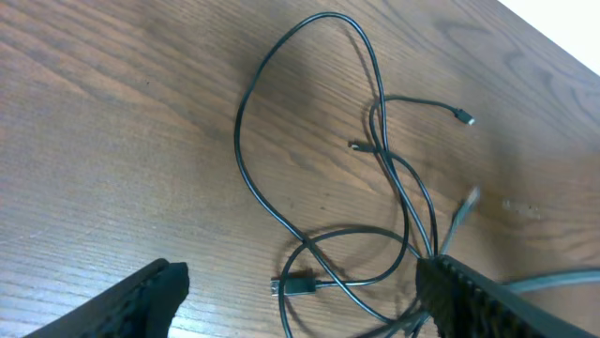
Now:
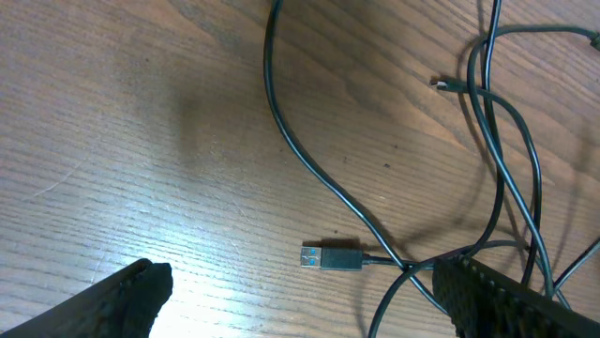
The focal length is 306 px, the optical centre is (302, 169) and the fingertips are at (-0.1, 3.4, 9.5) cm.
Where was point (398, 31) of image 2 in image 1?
[322, 118]
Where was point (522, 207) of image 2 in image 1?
[423, 233]
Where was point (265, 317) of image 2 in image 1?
[240, 327]
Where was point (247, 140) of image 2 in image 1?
[224, 194]
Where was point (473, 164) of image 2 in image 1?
[385, 204]
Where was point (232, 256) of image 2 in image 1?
[214, 278]
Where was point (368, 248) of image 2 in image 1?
[319, 275]
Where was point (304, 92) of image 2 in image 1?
[261, 160]
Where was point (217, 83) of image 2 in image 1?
[203, 157]
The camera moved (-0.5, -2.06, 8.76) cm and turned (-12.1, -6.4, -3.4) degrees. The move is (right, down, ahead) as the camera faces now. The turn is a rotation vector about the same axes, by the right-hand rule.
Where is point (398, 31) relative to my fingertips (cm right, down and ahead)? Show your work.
Same point in image 1: (322, 118)
Lens distortion: small
With the camera's turn undone = (322, 118) rotated by (12.1, 6.4, 3.4) degrees = (364, 49)
Disparity in x = 364 − 398 = -34 px
Pixels from centre = 364 − 302 = 62 px
Depth = (focal length × move right − pixels from centre × move ahead) / disparity = (306 × (-0.5) − 62 × 8.76) / (-34) = (-153 − 543.12) / (-34) = -696.12 / (-34) = 20.5 cm
Right of the camera = (x − centre x) × depth / focal length = (398 − 302) × 20.5 / 306 = 6.4 cm
Down from the camera = (y − centre y) × depth / focal length = (31 − 169) × 20.5 / 306 = -9.2 cm
From the fingertips = (right, down, depth) − fingertips = (6.4, -9.2, 20.5) − (-0.1, 3.4, 9.5) = (6.5, -12.6, 11.0) cm
Would closing now pinch that exact spot? no
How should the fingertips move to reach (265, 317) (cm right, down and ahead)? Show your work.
Same point in image 1: (240, 327)
Lens distortion: small
With the camera's turn undone = (240, 327) rotated by (12.1, 6.4, 3.4) degrees = (272, 248)
Disparity in y = 248 − 317 = -69 px
Pixels from centre = 248 − 169 = 79 px
Depth = (focal length × move down − pixels from centre × move ahead) / disparity = (306 × (-2.06) − 79 × 8.76) / (-69) = (-630.36 − 692.04) / (-69) = -1322.4 / (-69) = 19.2 cm
Right of the camera = (x − centre x) × depth / focal length = (265 − 302) × 19.2 / 306 = -2.3 cm
Down from the camera = (y − centre y) × depth / focal length = (317 − 169) × 19.2 / 306 = 9.3 cm
From the fingertips = (right, down, depth) − fingertips = (-2.3, 9.3, 19.2) − (-0.1, 3.4, 9.5) = (-2.2, 5.9, 9.7) cm
Would closing now pinch that exact spot? no
